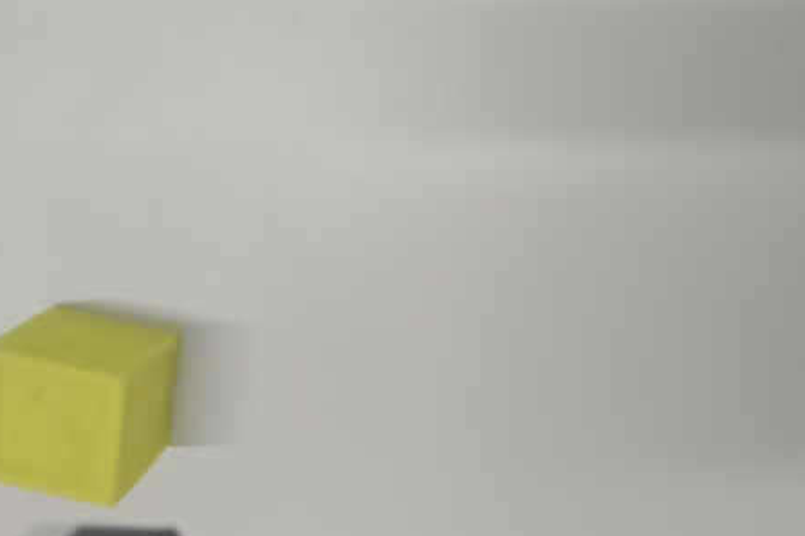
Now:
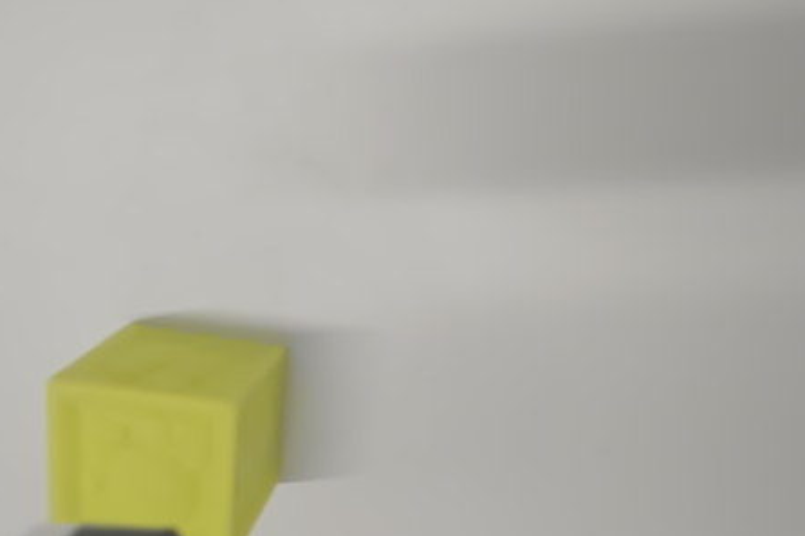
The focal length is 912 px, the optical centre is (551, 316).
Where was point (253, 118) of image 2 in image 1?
[162, 148]
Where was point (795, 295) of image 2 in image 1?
[594, 321]
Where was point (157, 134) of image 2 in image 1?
[83, 155]
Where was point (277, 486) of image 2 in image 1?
[166, 448]
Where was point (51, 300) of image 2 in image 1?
out of view
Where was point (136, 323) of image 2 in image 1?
[57, 307]
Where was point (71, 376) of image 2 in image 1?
out of view
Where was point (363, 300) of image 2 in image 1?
[246, 301]
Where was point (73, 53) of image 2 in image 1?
[18, 86]
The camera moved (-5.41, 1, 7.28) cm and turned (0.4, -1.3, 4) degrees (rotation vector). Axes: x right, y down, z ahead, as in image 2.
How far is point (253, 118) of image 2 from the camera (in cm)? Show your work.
In image 1: (162, 148)
Lens distortion: small
Corrected for the turn = (162, 148) rotated by (-0.4, 1.3, -4) degrees = (176, 183)
Shift in x = 176 - 253 = -77 px
Pixels from centre = 176 - 551 = -375 px
Depth = (focal length × move right - pixels from centre × move ahead) / shift = (912 × (-5.41) - (-375) × 7.28) / (-77) = (-4933.92 - (-2730)) / (-77) = -2203.92 / (-77) = 28.6 cm
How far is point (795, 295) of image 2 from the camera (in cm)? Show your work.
In image 1: (594, 321)
Lens distortion: small
Corrected for the turn = (594, 321) rotated by (-0.4, 1.3, -4) degrees = (615, 324)
Shift in x = 615 - 795 = -180 px
Pixels from centre = 615 - 551 = 64 px
Depth = (focal length × move right - pixels from centre × move ahead) / shift = (912 × (-5.41) - 64 × 7.28) / (-180) = (-4933.92 - 465.92) / (-180) = -5399.84 / (-180) = 30.0 cm
